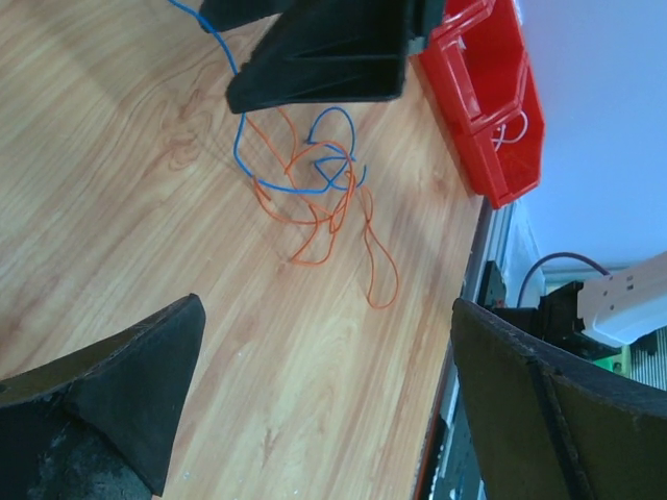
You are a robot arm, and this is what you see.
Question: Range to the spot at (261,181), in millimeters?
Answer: around 291 mm

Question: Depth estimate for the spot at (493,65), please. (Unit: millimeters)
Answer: around 602 mm

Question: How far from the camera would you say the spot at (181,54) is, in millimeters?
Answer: around 249 mm

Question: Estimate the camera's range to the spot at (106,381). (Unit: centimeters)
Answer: around 8.3 cm

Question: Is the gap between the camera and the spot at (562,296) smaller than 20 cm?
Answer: nope

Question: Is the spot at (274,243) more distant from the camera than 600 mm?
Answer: nope

